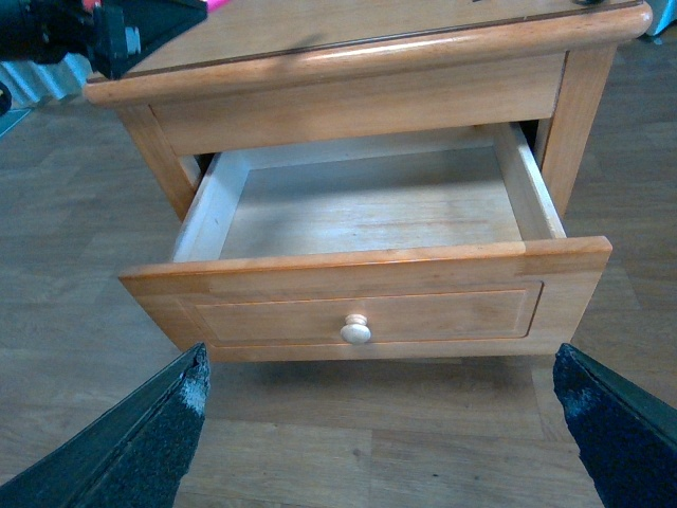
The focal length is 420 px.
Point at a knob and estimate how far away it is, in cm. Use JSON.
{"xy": [355, 332], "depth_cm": 33.7}
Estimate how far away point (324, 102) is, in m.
0.38
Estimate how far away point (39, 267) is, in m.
0.99
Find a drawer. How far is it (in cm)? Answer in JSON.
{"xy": [292, 267], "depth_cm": 30.8}
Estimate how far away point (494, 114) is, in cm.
37.7
